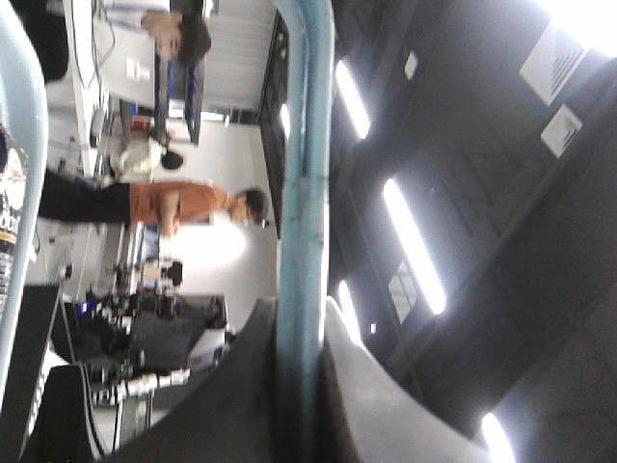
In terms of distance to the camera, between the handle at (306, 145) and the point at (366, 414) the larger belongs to the handle at (306, 145).
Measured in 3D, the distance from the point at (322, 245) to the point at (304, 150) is 0.8 in.
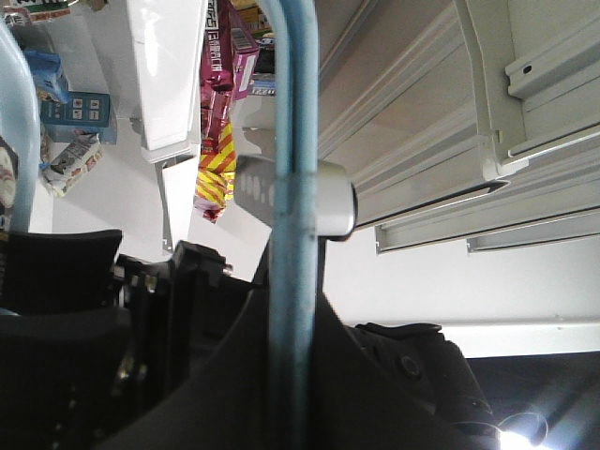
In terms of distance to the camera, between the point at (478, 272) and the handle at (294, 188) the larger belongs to the point at (478, 272).
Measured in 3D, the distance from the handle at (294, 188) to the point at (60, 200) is 52.6 in.
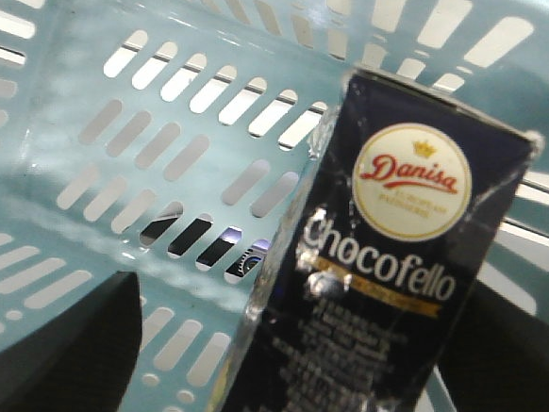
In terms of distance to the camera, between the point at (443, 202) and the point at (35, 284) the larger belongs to the point at (35, 284).
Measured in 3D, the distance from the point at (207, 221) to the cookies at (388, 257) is 7.3 in.
